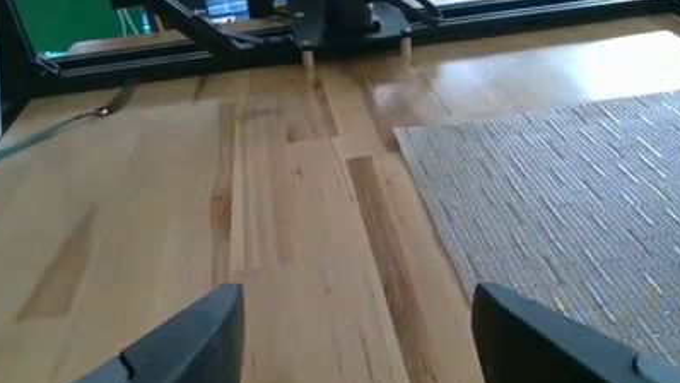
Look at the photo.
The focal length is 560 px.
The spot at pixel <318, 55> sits 611 millimeters from the camera.
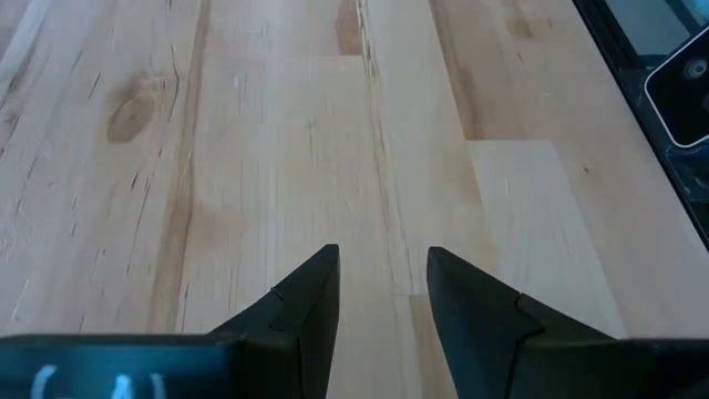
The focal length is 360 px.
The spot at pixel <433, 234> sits 153 millimeters from the camera.
